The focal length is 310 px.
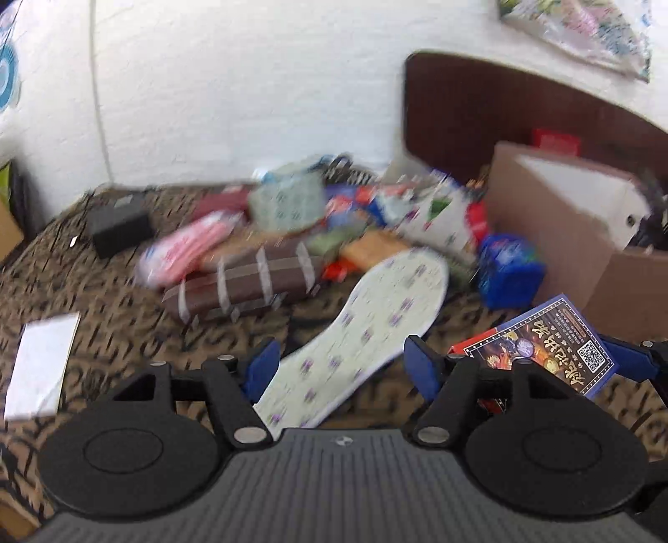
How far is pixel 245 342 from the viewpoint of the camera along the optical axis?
0.218 m

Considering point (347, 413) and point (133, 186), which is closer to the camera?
point (347, 413)

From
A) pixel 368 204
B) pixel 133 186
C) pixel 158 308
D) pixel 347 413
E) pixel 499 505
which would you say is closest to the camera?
pixel 499 505

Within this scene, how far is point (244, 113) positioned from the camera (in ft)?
1.438

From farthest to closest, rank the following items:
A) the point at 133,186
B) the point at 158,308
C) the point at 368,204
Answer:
the point at 133,186 > the point at 368,204 > the point at 158,308

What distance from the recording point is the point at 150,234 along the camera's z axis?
33.4 cm

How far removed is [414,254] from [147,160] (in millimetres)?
510

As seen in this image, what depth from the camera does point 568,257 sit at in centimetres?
18.7

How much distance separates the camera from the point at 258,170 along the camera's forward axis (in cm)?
49.1

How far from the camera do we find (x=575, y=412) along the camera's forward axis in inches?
2.19

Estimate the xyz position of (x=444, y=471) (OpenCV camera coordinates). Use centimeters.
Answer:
(1.9, 3.7, 4.8)

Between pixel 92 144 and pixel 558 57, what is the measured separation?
0.892m

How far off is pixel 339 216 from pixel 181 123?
355mm

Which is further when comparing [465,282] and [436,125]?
[436,125]

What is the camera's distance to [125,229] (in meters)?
0.307

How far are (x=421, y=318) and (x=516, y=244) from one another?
11.1 centimetres

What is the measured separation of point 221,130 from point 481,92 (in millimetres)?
422

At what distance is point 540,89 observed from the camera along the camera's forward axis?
37.1cm

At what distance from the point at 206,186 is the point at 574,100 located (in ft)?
2.156

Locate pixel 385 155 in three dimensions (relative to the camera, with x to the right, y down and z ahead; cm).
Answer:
(6.8, -18.8, 47.8)

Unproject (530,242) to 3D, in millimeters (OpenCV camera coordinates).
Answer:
(169, -27, 247)

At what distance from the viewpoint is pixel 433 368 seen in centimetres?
10.3

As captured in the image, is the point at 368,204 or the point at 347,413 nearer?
the point at 347,413
